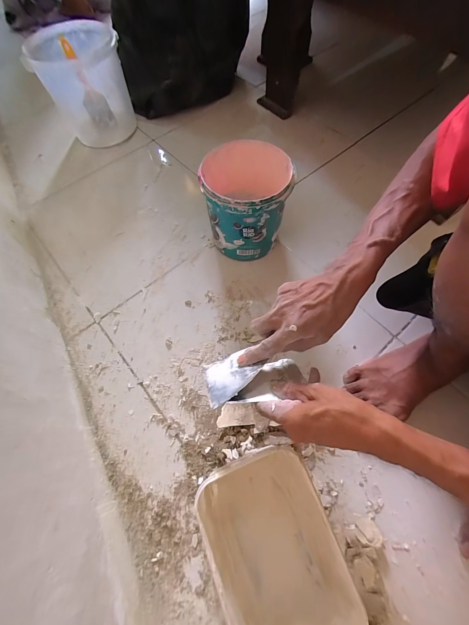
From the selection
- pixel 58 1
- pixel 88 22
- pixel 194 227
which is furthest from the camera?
pixel 58 1

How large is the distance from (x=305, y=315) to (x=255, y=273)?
0.278 m

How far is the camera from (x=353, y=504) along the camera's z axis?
0.380 metres

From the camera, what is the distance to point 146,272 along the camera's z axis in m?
0.566

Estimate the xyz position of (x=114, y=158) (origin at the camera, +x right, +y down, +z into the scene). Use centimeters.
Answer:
(-33.9, -43.8, 75.6)

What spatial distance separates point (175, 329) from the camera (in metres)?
0.510

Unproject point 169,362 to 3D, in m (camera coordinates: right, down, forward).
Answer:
(-0.117, 0.090, 0.481)

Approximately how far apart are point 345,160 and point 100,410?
0.802 m

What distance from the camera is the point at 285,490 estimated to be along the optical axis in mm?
378

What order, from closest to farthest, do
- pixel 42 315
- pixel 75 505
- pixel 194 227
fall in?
pixel 75 505 < pixel 42 315 < pixel 194 227

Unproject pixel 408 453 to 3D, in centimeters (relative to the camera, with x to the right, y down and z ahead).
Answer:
(15.4, 12.6, 23.7)

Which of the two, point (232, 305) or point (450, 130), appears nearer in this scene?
point (450, 130)

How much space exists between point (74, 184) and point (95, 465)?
0.714m

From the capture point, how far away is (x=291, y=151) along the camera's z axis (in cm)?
89.9

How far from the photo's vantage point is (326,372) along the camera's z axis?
0.470 meters

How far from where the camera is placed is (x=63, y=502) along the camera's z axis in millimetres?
299

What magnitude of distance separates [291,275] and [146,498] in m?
0.462

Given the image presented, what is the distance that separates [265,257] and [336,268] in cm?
28.1

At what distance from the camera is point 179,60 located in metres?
0.789

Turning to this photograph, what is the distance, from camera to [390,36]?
2.925 feet

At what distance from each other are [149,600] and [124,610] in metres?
0.061

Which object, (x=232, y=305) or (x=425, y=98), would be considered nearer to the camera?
(x=232, y=305)

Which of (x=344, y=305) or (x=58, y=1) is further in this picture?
(x=58, y=1)
